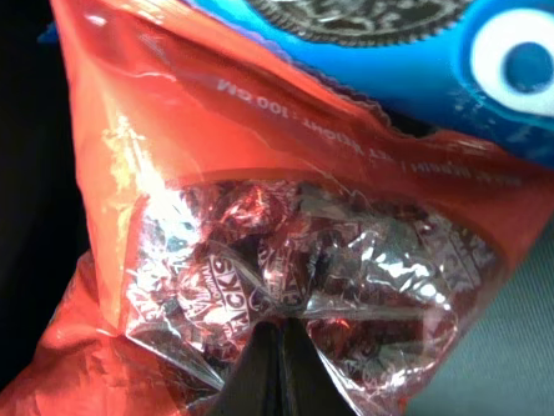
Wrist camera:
depth from camera for the spot at <462, 221>
(in centimeters) A rough figure will do.
Answer:
8
At what distance from the camera does the spot at <157, 225> appear? (in centimeters) A rough figure will do.
Answer:
8
How far does the camera sit from the spot at <177, 106>? (in centimeters) A rough figure will do.
Answer:
8
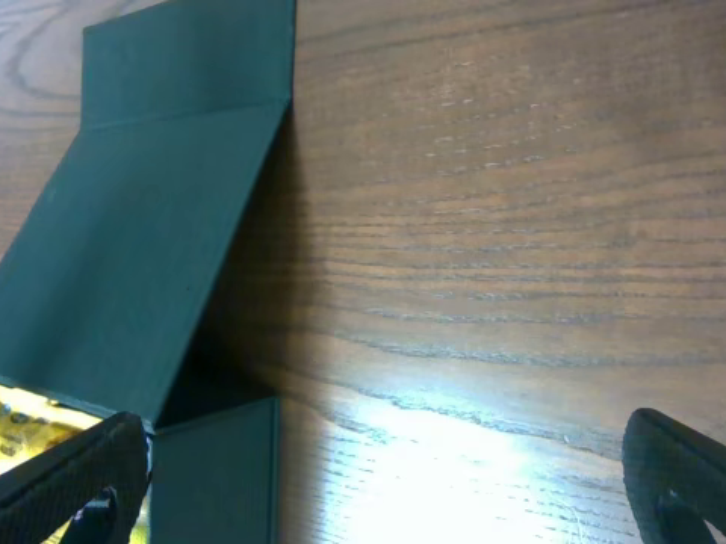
depth from camera for the spot at <127, 253>
(in centimeters) A rough figure will do.
Answer:
27
At what distance from the camera does the spot at <174, 363> appear? (in centimeters) A rough figure will do.
Answer:
22
How far does the camera sit from the spot at <636, 349>? (in centimeters) A rough figure will do.
Answer:
19
